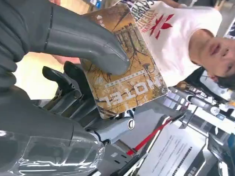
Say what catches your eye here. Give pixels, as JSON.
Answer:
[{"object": "card", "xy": [126, 70]}]

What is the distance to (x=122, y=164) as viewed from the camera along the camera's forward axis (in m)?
1.115

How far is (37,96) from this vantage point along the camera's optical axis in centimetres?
56.9

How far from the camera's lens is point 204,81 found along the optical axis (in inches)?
64.35

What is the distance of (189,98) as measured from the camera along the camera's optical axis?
1.710m

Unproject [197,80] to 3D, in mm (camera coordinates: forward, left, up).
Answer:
(1695, -869, 78)

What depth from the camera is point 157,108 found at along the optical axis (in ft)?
10.833

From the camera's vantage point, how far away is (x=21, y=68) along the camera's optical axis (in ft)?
1.540

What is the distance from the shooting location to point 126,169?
105.3 centimetres

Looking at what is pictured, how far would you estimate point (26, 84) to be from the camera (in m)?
0.509
